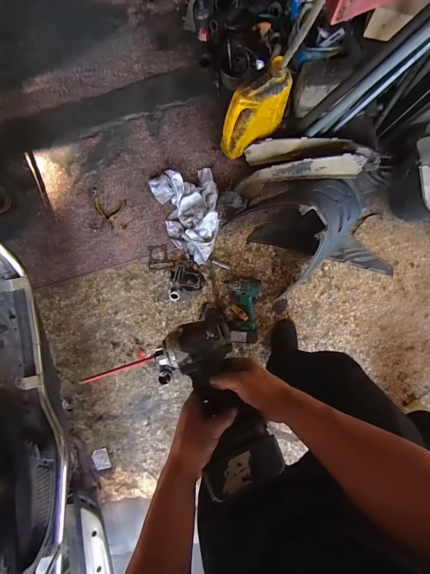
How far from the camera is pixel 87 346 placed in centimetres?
115.0

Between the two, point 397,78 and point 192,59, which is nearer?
point 397,78

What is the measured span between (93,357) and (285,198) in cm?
97.4

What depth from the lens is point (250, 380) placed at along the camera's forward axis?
39.3cm

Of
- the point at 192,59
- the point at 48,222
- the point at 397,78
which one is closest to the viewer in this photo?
the point at 397,78

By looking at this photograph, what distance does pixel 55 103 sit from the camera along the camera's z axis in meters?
1.06

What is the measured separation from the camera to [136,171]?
3.552 ft

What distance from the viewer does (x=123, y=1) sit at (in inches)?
41.41

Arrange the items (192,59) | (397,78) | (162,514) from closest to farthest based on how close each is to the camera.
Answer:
(162,514)
(397,78)
(192,59)

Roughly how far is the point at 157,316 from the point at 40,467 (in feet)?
1.88

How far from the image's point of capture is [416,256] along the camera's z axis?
1.05 meters

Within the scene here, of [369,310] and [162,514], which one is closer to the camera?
[162,514]

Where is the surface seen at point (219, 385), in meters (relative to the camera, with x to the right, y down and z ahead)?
(0.006, 0.142, 0.412)

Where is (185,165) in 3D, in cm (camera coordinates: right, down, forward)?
(-11.4, -46.2, 108.1)

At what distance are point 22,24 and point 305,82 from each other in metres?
1.04

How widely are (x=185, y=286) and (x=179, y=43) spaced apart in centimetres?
88.9

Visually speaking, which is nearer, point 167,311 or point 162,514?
point 162,514

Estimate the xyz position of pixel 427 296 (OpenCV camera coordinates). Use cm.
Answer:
(78.9, 3.6, 105.8)

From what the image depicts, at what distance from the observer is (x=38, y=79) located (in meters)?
1.06

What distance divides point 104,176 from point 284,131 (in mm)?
696

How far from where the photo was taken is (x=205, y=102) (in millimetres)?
1051

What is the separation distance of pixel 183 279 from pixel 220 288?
0.15 m

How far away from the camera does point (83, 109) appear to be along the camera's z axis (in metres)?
1.06
